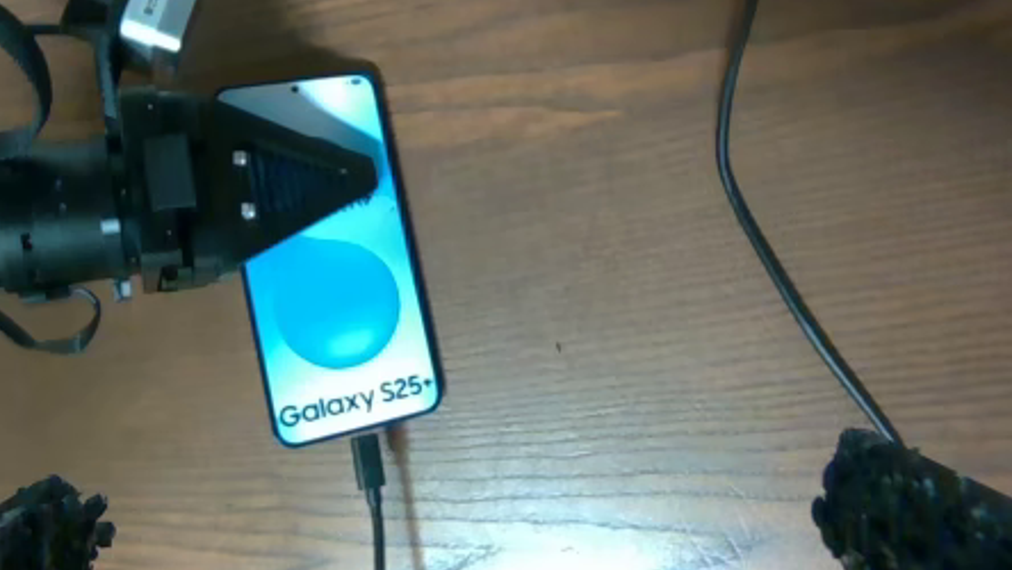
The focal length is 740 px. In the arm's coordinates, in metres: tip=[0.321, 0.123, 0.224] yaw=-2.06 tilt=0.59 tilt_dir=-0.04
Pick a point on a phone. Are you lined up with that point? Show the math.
Phone: pixel (343, 292)
Spot straight below the gripper: (578, 386)
Gap right in the picture ≈ -0.103 m
Gap up in the picture ≈ 0.039 m
Picture right, in the arm's axes = (cos(yaw), sin(yaw)) = (cos(-2.06), sin(-2.06)) = (-0.470, -0.883)
Picture up, in the arm's axes = (-sin(yaw), cos(yaw)) = (0.883, -0.470)
Move = gap right × picture right + gap up × picture up = -0.103 × (-0.470, -0.883) + 0.039 × (0.883, -0.470) = (0.083, 0.073) m
New position = tip + move = (0.321, 0.123) + (0.083, 0.073) = (0.404, 0.196) m
Length of the move = √(0.083² + 0.073²) = 0.111 m
Lined up (within 0.02 m)? 0.111 ≥ 0.02, so no
